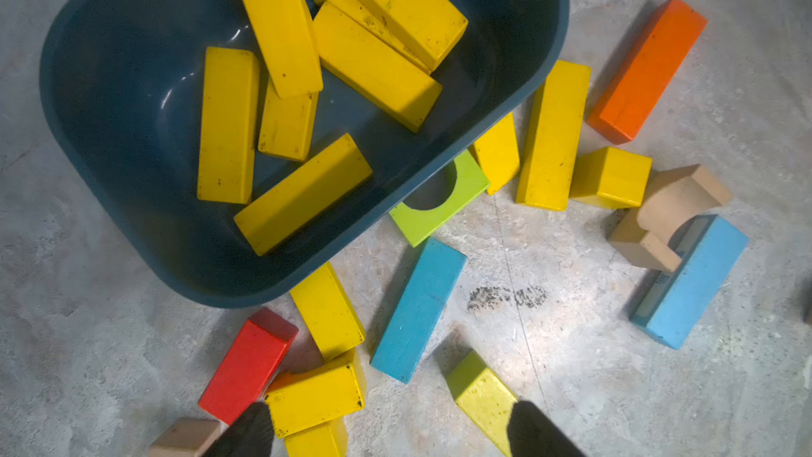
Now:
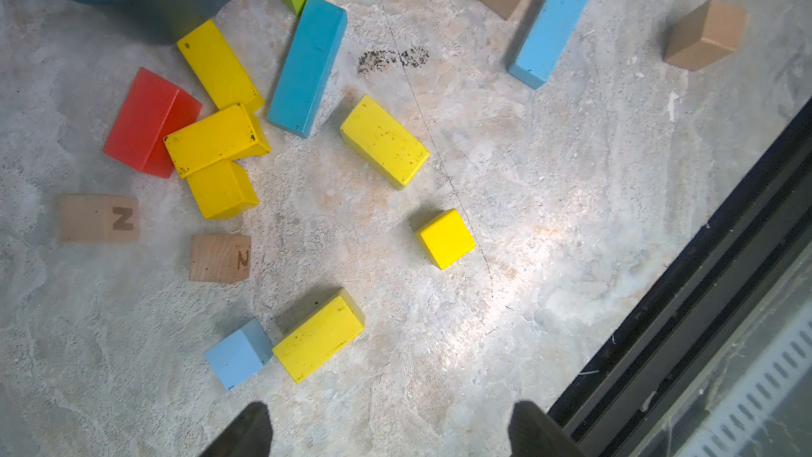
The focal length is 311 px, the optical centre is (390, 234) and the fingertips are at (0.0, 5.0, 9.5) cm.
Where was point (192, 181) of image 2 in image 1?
[289, 444]
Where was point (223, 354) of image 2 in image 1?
out of view
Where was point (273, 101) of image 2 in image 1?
[379, 347]
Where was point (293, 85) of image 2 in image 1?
[403, 332]
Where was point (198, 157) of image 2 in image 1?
[299, 419]
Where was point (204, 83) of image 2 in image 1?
[308, 323]
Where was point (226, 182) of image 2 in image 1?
[326, 450]
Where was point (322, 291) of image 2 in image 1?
out of view
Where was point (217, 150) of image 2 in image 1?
[320, 414]
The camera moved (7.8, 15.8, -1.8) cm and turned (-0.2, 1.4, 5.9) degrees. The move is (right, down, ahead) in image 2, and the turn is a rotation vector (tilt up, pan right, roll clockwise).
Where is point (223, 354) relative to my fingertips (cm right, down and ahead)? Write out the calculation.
In image 1: out of view, so can't triangulate
Depth ≈ 20.8 cm
Right of the camera ≈ -11.2 cm
Down from the camera ≈ 7.6 cm
Offset = (right, down, depth) − fingertips = (-11.2, 7.6, 20.8) − (0.0, 5.0, 9.5) = (-11.2, 2.6, 11.3) cm
Would closing now pinch that exact spot? no
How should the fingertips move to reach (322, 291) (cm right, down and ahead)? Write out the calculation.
In image 1: out of view, so can't triangulate
Depth ≈ 23.9 cm
Right of the camera ≈ -5.2 cm
Down from the camera ≈ 4.1 cm
Offset = (right, down, depth) − fingertips = (-5.2, 4.1, 23.9) − (0.0, 5.0, 9.5) = (-5.2, -0.9, 14.4) cm
Would closing now pinch that exact spot? no
